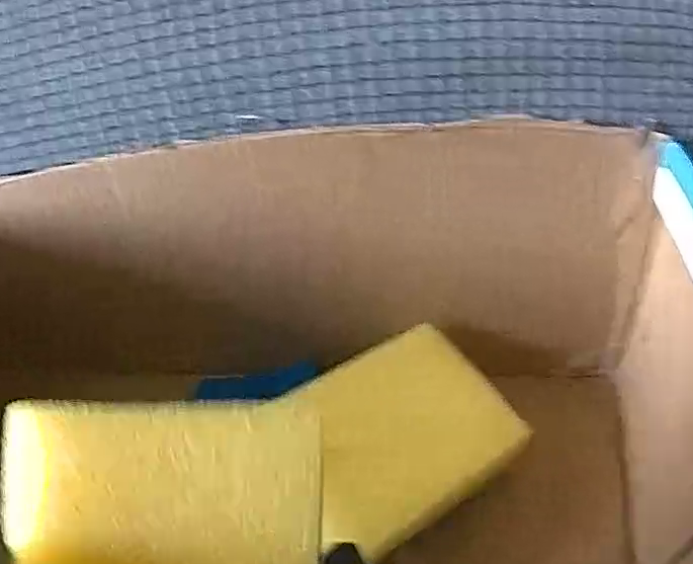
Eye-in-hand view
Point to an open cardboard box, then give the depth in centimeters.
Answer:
(263, 220), 22.1 cm
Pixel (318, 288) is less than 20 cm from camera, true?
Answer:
No.
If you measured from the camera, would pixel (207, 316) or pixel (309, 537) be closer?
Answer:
Pixel (309, 537).
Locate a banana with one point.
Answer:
Not in the image.
